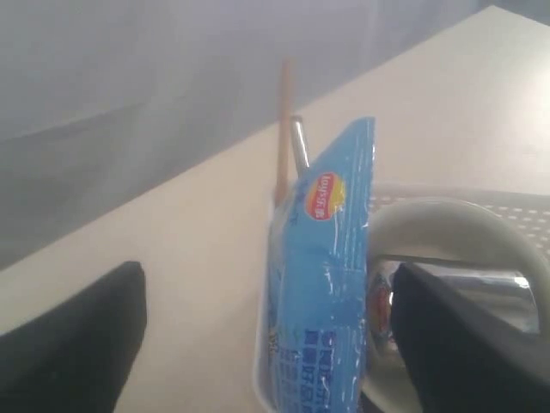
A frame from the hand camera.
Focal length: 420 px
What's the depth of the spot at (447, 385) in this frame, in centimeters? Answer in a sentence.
The range from the camera to the spot at (447, 385) is 8.8 centimetres.

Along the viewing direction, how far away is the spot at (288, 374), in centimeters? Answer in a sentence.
From the viewpoint of this photo, the spot at (288, 374) is 13.8 centimetres away.

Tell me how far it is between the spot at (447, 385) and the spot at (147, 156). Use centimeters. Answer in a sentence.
The vector from the spot at (447, 385) to the spot at (147, 156) has a length of 72.5 centimetres.

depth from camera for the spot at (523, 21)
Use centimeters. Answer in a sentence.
From the lens, the spot at (523, 21) is about 69.5 centimetres away.

